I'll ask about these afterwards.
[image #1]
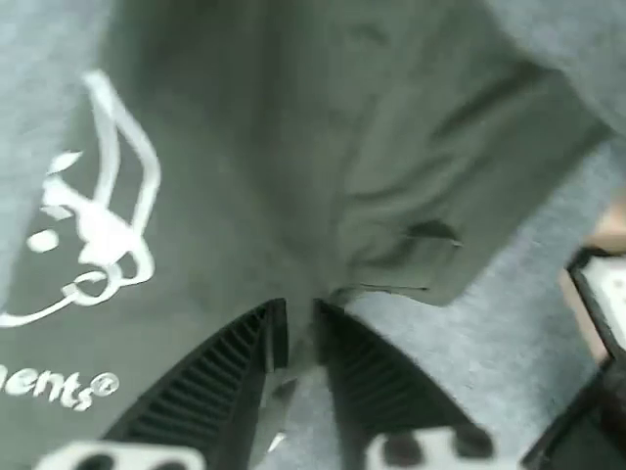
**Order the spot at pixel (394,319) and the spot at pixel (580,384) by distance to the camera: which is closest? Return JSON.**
{"value": "spot at pixel (394,319)"}

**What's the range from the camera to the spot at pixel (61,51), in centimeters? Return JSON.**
{"value_cm": 17.5}

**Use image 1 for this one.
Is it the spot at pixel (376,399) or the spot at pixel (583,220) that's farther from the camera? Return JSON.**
{"value": "spot at pixel (583,220)"}

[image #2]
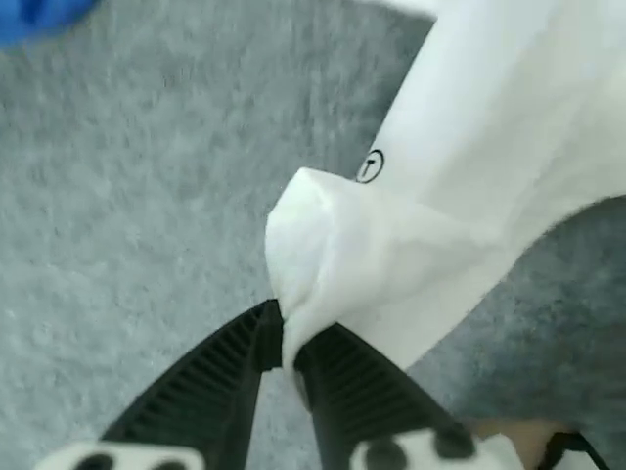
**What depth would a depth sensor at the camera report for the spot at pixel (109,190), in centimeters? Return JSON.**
{"value_cm": 19.2}

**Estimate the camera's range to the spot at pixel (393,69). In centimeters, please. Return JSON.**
{"value_cm": 17.2}

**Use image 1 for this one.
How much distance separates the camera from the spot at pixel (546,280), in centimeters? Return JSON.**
{"value_cm": 21.5}

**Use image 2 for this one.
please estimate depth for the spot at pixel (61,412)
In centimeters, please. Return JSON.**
{"value_cm": 21.8}

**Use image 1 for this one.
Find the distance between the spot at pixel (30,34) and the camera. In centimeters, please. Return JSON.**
{"value_cm": 17.3}

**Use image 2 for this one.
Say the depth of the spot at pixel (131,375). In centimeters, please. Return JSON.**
{"value_cm": 21.0}

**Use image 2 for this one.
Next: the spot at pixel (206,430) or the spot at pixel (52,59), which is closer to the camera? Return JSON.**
{"value": "spot at pixel (206,430)"}

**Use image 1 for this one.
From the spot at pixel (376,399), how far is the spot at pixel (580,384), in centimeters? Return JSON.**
{"value_cm": 21.3}

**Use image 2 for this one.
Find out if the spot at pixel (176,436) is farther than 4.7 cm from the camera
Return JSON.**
{"value": true}

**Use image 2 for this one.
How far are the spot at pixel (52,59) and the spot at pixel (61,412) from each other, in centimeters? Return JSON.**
{"value_cm": 16.3}

